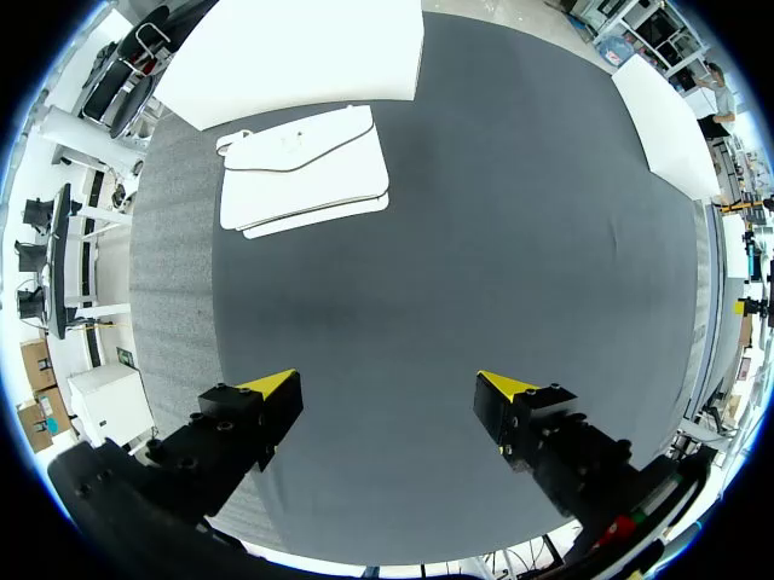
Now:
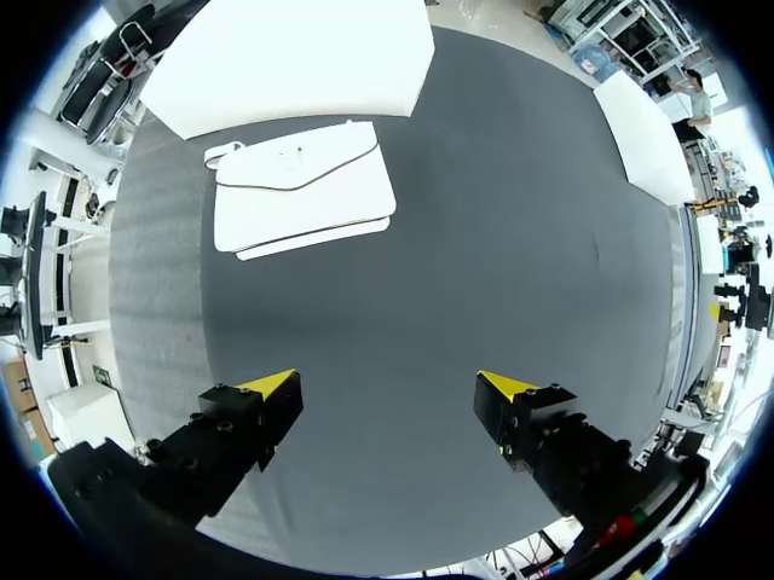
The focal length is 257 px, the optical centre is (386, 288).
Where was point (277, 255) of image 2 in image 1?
[282, 234]
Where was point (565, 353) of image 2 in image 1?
[576, 346]
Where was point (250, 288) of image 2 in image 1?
[257, 265]
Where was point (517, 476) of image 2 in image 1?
[516, 476]
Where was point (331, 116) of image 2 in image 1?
[334, 103]
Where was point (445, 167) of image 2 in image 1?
[448, 148]
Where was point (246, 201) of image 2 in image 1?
[250, 183]
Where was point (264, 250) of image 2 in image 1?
[268, 228]
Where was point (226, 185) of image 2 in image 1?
[233, 169]
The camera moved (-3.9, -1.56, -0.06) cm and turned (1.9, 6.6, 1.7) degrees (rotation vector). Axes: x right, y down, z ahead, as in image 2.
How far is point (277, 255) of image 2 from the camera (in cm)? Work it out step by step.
Match in image 1: (282, 234)
Lens distortion: too large to triangulate
Depth by eye ≈ 30.0 cm
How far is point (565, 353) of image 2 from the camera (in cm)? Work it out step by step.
Match in image 1: (576, 346)
Lens distortion: too large to triangulate
Depth by eye ≈ 35.3 cm
